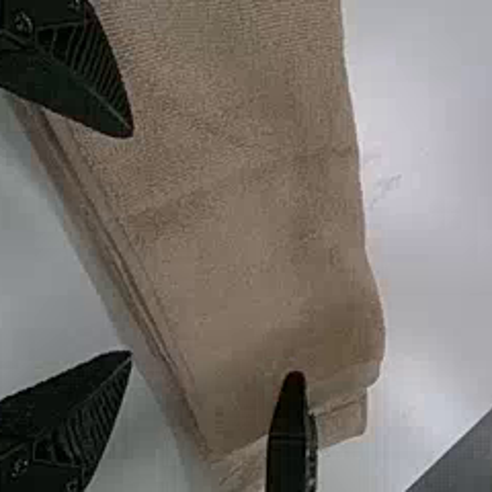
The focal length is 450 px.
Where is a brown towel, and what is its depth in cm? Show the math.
Position in the image: (251, 224)
Opposite edges: (83, 258), (363, 219)
Size in the image = sqrt((363 - 83)^2 + (258 - 219)^2) = 283 px
True size ≈ 18.6 cm
Depth = focal length * true size / size in the image = 450 * 18.6 / 283 = 29.6 cm
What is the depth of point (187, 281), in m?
0.28
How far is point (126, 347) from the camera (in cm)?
28.0
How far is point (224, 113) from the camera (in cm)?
24.4
